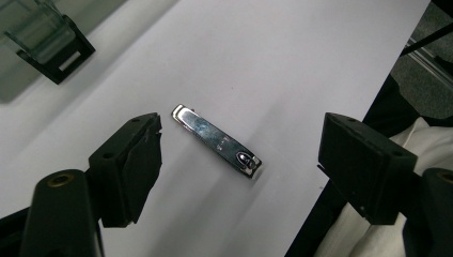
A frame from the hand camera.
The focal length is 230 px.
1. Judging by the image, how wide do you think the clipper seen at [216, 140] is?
1.2 cm.
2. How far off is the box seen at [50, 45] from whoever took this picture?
10.3 cm.
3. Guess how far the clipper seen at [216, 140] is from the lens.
12.6 cm.
